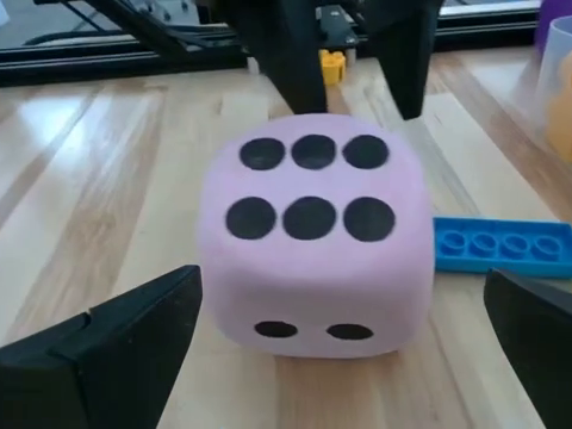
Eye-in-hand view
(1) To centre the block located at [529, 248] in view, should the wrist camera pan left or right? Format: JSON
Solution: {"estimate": "right"}
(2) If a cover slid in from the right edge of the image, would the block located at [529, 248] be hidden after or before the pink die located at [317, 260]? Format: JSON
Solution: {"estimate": "before"}
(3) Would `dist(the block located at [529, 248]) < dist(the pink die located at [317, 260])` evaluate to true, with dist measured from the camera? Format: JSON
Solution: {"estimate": "no"}
